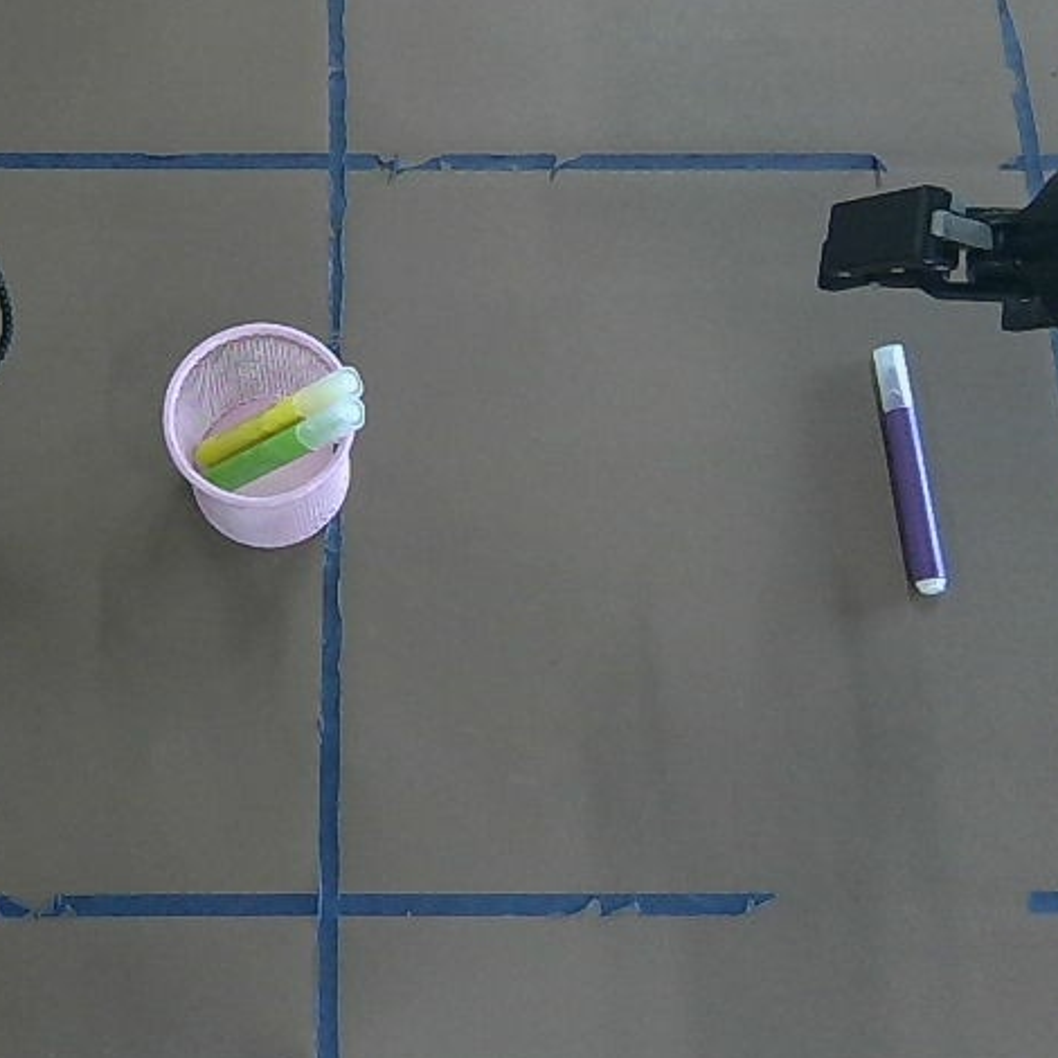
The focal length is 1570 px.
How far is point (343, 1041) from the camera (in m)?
0.73
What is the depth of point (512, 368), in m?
0.85
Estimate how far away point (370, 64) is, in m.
0.92
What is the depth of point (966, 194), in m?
0.89
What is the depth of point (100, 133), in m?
0.90
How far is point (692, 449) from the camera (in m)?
0.84
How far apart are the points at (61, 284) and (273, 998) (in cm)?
38.6
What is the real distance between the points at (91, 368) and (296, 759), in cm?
23.6
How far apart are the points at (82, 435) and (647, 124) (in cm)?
36.4
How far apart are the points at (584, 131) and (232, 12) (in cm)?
21.9
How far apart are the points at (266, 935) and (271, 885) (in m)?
0.02
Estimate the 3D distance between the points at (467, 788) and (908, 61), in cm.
49.5
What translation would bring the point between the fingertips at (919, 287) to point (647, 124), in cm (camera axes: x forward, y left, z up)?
22.1, 8.0, 10.2
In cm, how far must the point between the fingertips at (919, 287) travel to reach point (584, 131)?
26.7
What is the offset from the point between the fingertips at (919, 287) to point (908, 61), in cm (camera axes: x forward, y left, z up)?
24.5, -7.9, 14.3
